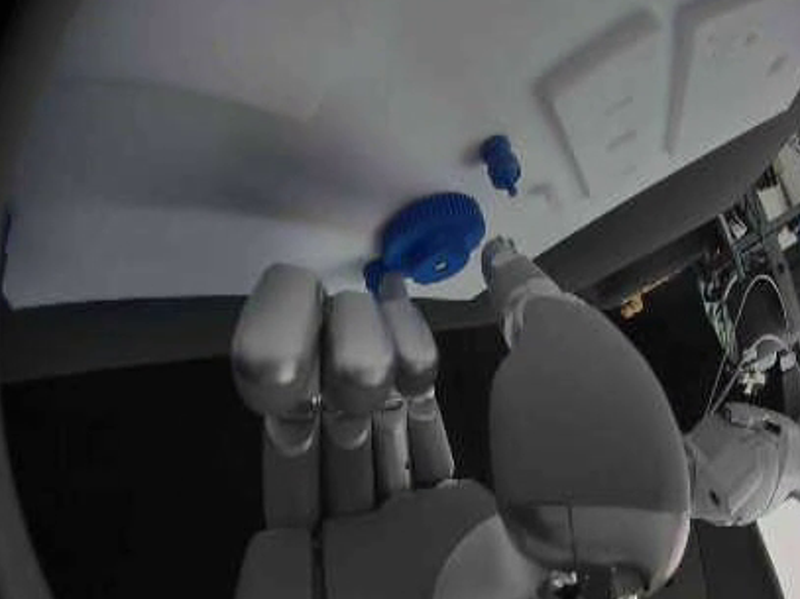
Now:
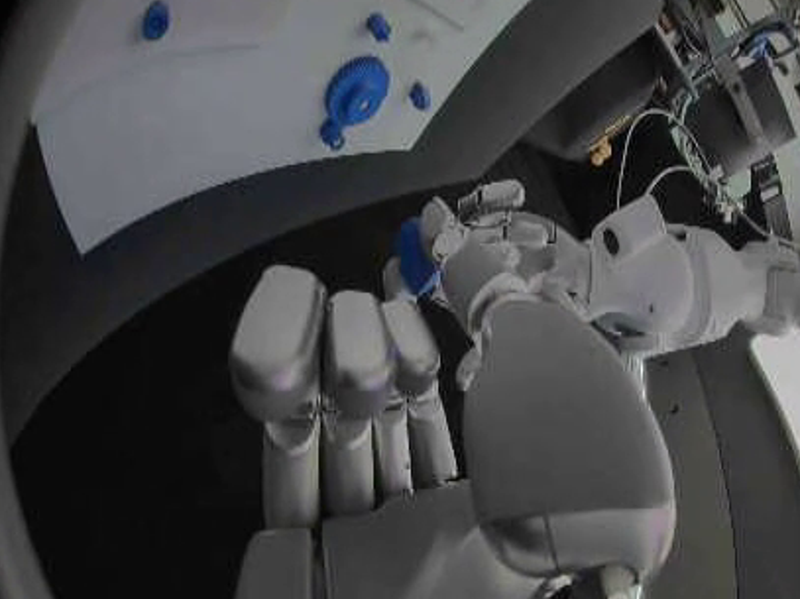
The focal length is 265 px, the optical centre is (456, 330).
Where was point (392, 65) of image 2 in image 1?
[490, 218]
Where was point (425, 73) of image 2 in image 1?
[521, 233]
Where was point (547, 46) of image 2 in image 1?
[640, 222]
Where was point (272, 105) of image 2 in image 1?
[298, 220]
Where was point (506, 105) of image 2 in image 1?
[576, 269]
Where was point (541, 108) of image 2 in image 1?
[602, 274]
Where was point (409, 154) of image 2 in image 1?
[465, 302]
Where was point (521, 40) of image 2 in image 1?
[624, 214]
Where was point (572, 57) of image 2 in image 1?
[653, 234]
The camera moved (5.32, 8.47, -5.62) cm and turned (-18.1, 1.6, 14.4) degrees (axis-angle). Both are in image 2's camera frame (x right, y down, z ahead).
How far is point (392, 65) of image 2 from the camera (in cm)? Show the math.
Same point in image 1: (490, 218)
Lens distortion: too large to triangulate
Estimated depth ≈ 18.7 cm
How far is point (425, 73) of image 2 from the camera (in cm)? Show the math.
Same point in image 1: (521, 233)
Lens distortion: too large to triangulate
Estimated depth ≈ 22.3 cm
